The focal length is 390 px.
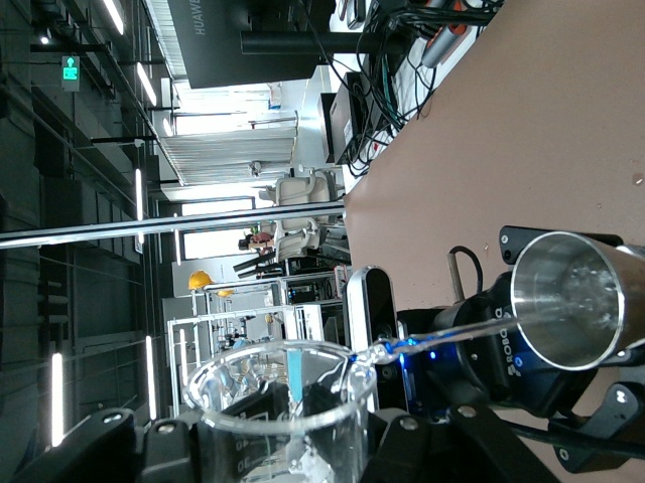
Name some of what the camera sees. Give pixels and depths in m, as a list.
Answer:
- jigger (570, 303): 0.162 m
- cup (283, 401): 0.131 m

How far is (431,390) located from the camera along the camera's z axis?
278 mm

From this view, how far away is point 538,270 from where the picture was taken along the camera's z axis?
16.6cm

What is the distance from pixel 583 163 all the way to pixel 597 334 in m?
0.320

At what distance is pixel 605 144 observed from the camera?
37.3 centimetres

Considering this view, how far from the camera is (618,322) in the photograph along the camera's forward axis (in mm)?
140

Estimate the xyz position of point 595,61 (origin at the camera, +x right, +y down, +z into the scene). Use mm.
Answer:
(262, -176, 374)

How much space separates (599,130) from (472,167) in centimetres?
22.0

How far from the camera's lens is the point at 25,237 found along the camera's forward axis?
1.224 metres

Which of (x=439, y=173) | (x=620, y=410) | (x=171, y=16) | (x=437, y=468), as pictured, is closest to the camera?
(x=437, y=468)

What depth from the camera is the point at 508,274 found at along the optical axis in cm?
25.4

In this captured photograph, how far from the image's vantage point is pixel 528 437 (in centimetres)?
24.0

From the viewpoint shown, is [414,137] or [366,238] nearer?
[414,137]

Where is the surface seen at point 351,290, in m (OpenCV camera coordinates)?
(0.020, 0.036, 0.294)

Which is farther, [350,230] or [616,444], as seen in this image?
[350,230]

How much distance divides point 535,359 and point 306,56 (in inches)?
34.27

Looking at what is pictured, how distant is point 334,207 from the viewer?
136.4cm

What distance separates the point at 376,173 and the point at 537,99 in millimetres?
578
